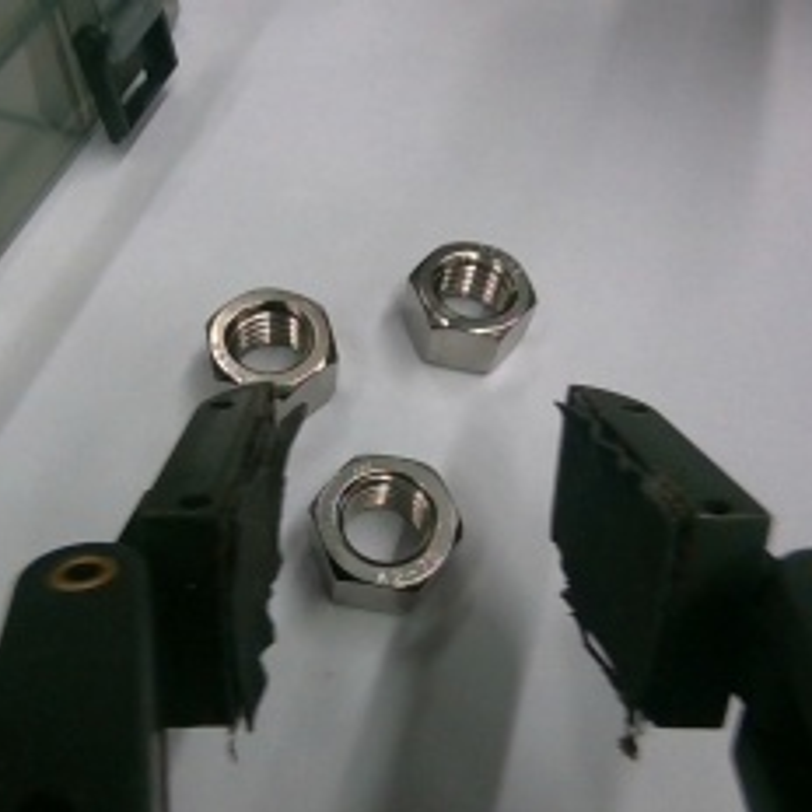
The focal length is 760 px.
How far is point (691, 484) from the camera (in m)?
0.07
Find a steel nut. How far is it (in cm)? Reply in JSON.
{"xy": [271, 320], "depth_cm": 13.1}
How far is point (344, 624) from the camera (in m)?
0.12
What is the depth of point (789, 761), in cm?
6.2
